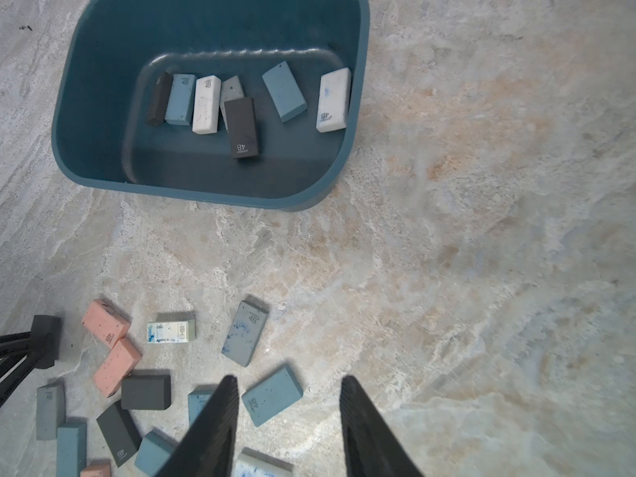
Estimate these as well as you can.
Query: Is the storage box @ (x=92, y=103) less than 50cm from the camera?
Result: yes
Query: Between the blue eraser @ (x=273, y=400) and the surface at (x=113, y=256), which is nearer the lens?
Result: The blue eraser @ (x=273, y=400) is nearer the lens.
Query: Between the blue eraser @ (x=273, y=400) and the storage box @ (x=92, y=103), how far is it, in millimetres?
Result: Roughly 288mm.
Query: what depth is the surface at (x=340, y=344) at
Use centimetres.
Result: It's 21.4cm away.
